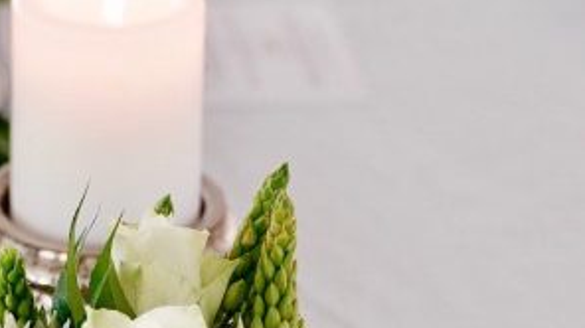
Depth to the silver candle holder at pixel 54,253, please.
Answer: 97.5 centimeters
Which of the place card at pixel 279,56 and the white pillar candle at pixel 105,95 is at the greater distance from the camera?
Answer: The place card
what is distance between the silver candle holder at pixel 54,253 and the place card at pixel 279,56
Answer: 42.8 centimeters
